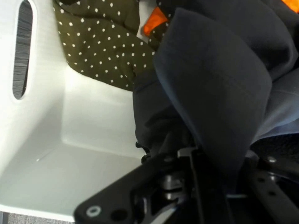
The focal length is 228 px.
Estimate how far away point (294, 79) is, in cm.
15.9
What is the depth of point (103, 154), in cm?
35.9
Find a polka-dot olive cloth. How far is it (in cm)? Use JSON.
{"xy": [102, 46], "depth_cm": 28.6}
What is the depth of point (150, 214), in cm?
10.9
